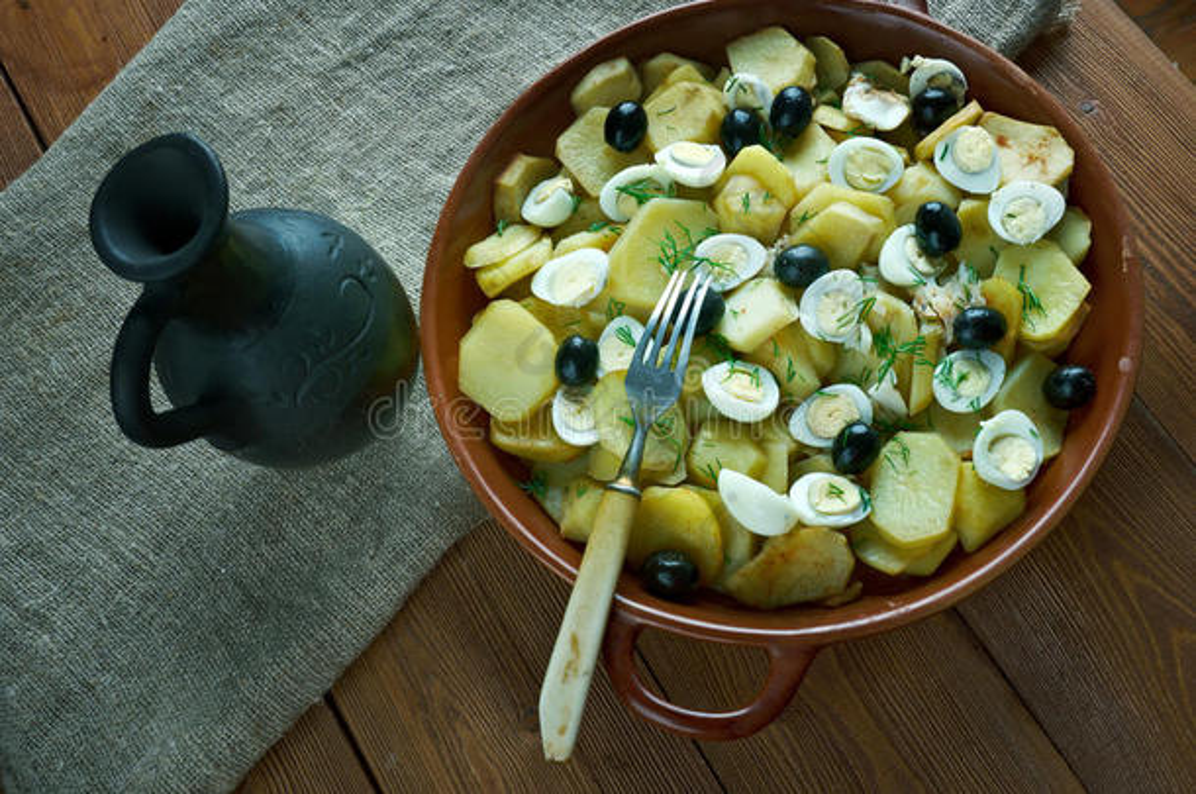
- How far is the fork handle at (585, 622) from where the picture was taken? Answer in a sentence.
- Its depth is about 56.6 cm.
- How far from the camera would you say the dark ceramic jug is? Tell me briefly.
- Estimated at 58.1 cm.
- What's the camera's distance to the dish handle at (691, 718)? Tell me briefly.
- Around 59.4 cm.
